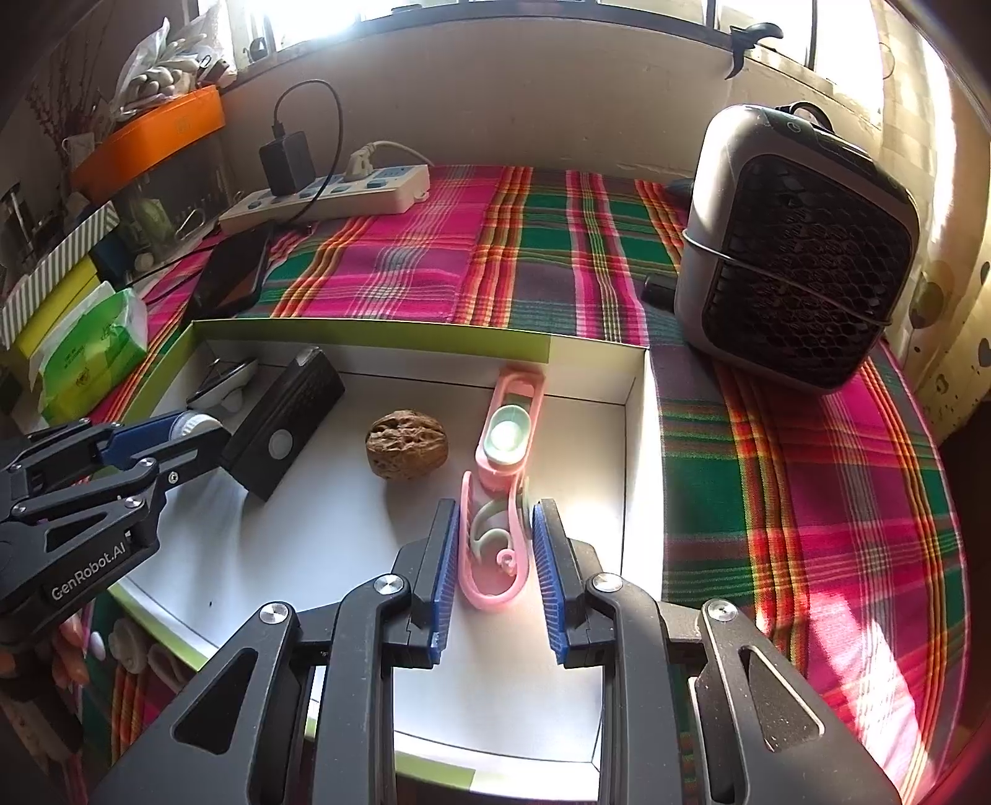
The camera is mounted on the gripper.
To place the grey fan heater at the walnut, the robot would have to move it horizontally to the left in the image.
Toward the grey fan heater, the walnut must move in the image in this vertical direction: up.
